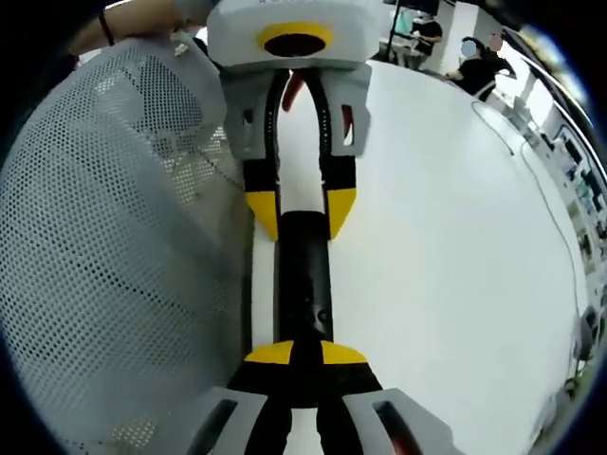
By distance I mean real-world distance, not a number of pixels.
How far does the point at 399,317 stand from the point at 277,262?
4.27 inches

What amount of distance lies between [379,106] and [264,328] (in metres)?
0.372

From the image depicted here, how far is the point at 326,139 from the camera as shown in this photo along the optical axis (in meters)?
0.110

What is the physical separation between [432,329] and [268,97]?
20.9 cm

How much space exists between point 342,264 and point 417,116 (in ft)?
1.090

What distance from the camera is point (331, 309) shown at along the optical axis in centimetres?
13.7

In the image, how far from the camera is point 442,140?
24.3 centimetres

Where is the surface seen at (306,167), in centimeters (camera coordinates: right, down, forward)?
(0.3, -8.2, 20.3)

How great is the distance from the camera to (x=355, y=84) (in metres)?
0.086

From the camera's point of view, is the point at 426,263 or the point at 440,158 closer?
the point at 426,263

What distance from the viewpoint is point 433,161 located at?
217 mm

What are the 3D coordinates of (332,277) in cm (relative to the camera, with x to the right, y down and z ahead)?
(2.2, 2.6, 15.5)

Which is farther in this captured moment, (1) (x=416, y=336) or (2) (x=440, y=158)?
(2) (x=440, y=158)

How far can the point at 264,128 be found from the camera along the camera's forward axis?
0.106m

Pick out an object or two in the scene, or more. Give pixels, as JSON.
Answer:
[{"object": "cable", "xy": [546, 203]}]

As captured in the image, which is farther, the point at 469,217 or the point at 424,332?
the point at 469,217

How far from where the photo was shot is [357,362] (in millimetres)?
75

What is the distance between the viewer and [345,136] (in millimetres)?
113
